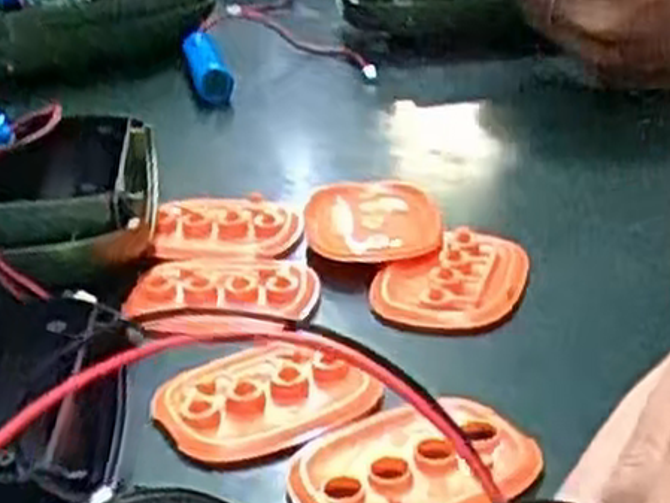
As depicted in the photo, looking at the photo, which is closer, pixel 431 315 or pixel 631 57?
pixel 431 315

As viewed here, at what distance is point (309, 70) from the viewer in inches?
23.19

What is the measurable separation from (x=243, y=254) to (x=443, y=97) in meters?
0.203

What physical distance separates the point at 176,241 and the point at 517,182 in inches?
6.45

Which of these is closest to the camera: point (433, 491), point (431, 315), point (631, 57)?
point (433, 491)

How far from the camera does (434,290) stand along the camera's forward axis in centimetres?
36.6

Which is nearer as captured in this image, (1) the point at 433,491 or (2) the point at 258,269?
(1) the point at 433,491

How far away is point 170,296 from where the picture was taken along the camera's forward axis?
0.380 m

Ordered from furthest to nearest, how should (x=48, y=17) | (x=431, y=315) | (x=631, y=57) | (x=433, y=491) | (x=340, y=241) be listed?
(x=48, y=17) → (x=631, y=57) → (x=340, y=241) → (x=431, y=315) → (x=433, y=491)

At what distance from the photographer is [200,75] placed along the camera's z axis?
1.855ft

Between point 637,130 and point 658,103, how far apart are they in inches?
0.66

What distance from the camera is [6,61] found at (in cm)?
59.3

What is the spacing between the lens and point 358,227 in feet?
1.338

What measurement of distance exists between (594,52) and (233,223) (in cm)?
20.5

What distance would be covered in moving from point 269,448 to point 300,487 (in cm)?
2.6

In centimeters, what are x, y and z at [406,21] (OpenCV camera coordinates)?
(4.0, -12.8, 63.6)

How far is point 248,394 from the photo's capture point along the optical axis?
321mm

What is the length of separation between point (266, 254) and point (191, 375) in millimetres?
84

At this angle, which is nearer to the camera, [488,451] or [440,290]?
[488,451]

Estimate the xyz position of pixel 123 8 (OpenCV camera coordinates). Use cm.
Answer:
(-11.4, -13.1, 61.4)

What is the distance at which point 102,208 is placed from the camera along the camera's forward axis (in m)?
0.371

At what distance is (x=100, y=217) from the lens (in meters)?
0.372

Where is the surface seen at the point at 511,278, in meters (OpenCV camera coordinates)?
(0.058, 0.009, 0.376)
